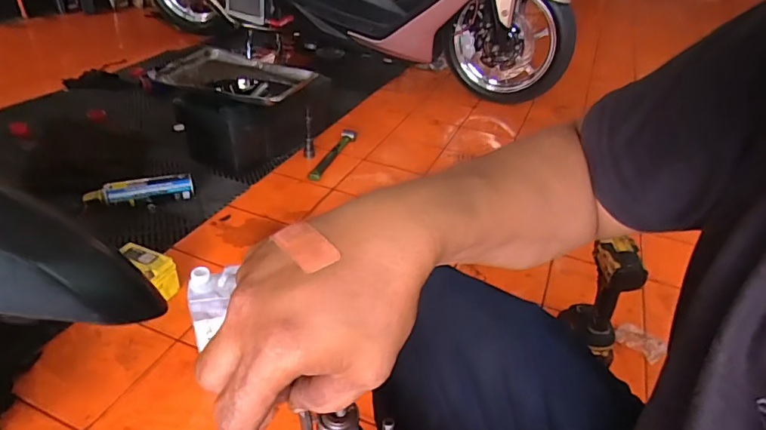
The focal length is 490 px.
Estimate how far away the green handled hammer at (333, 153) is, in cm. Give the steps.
Edges: (353, 130), (309, 179)
Actual size across the view ≈ 20.3 cm
Size in pixels = sqrt((353 - 309)^2 + (179 - 130)^2) = 66 px
Distance = focal length * actual size / size in pixels = 490 * 20.3 / 66 = 150.7 cm
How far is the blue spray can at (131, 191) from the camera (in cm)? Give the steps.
Edges: (81, 199), (194, 186)
Actual size across the view ≈ 28.0 cm
Size in pixels = sqrt((194 - 81)^2 + (199 - 186)^2) = 114 px
Distance = focal length * actual size / size in pixels = 490 * 28.0 / 114 = 120.4 cm
